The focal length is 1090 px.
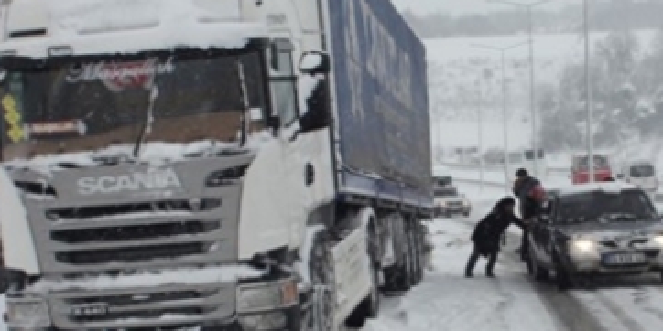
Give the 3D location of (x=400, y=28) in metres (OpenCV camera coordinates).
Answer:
(1.07, -2.13, 16.93)

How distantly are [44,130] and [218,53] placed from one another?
1.48m

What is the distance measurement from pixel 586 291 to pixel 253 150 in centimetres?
839

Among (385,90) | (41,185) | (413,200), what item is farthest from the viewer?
(413,200)

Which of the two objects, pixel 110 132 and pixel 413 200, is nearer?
pixel 110 132

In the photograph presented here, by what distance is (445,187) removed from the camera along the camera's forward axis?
48413 millimetres

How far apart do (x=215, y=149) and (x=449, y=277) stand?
11.3 metres

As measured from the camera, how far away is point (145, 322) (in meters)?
8.59

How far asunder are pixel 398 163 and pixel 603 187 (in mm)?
3828

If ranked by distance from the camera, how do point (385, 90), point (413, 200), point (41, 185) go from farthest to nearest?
point (413, 200), point (385, 90), point (41, 185)

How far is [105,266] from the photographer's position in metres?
8.54

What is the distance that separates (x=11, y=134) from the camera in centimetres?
883

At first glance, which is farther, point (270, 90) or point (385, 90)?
point (385, 90)

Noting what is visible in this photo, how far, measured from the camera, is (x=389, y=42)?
15.3m

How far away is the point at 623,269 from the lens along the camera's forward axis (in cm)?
1536

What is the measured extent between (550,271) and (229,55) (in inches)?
386

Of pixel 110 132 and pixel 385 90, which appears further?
pixel 385 90

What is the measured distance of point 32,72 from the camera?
349 inches

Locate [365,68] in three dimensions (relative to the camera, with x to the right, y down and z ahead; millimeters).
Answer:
(390, -1112, 12549)

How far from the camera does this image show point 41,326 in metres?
8.74

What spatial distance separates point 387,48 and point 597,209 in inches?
176

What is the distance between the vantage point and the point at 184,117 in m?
8.60

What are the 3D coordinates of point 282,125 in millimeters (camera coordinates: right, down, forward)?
(-382, -319, 8722)
